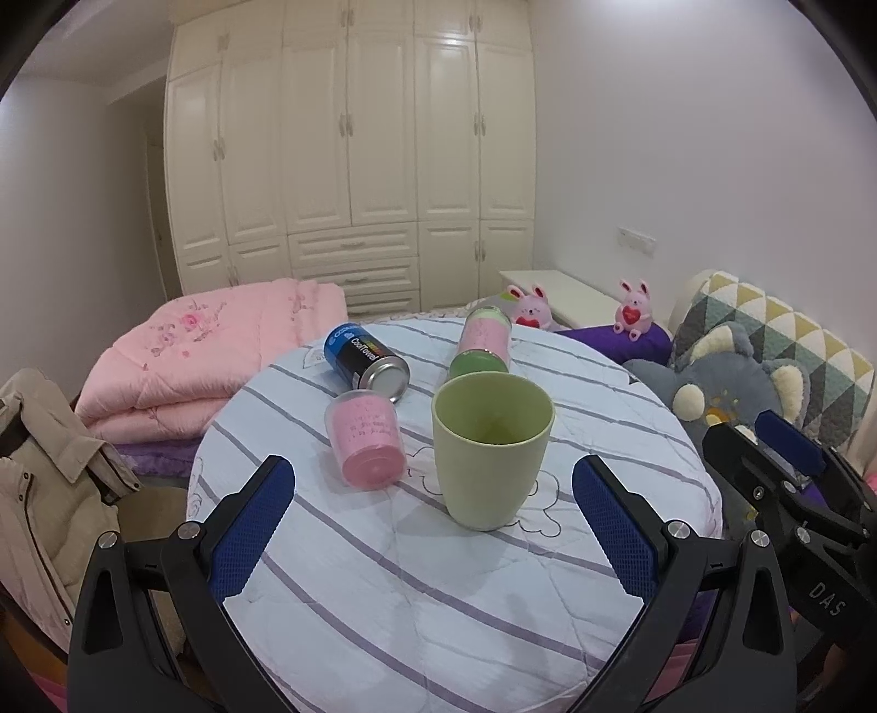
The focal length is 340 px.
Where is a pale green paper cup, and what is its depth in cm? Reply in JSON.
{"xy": [491, 419], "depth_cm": 24.6}
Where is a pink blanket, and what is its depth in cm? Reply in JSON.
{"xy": [165, 377], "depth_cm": 70.4}
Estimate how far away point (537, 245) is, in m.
2.104
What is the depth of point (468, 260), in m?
2.139
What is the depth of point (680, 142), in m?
0.812
